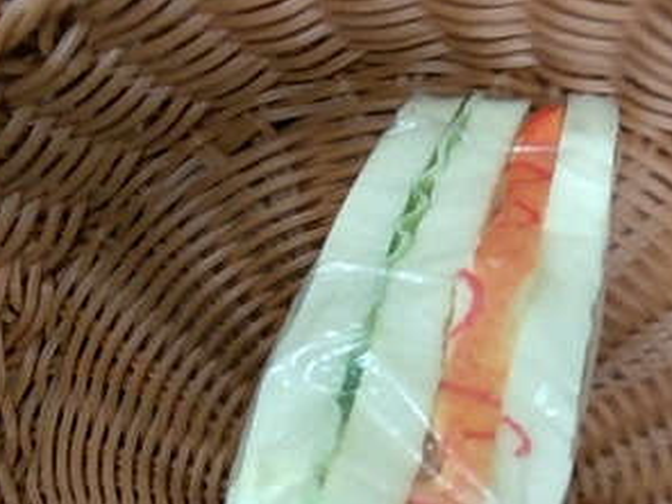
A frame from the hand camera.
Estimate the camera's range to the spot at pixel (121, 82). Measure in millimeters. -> Roughly 202 millimeters.
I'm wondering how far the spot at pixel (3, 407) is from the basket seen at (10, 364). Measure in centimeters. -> I get 1.2 centimeters.
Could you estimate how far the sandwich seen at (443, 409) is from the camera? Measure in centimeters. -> Maybe 13.7 centimeters.
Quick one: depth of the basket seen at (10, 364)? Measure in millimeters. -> I'd say 240 millimeters.
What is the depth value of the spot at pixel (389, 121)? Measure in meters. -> The spot at pixel (389, 121) sits about 0.210 meters away.
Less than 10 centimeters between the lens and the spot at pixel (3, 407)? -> No.
